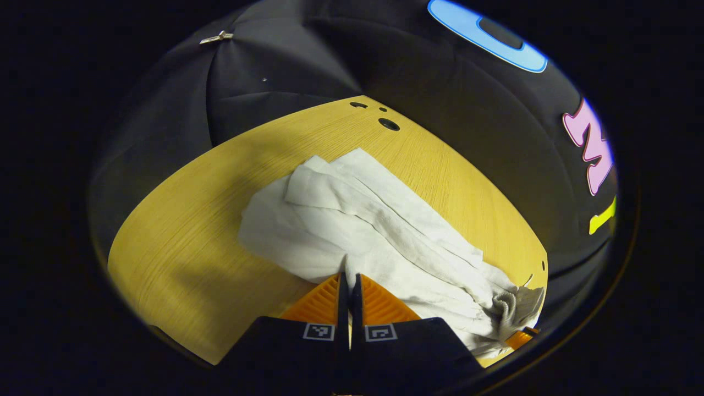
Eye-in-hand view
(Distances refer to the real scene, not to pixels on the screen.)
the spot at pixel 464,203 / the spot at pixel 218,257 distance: 0.37 m
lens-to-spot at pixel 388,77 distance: 0.36 m
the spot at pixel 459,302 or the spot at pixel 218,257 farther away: the spot at pixel 459,302
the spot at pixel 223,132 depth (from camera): 0.39 m
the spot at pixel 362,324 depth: 0.07 m
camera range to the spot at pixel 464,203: 0.28 m
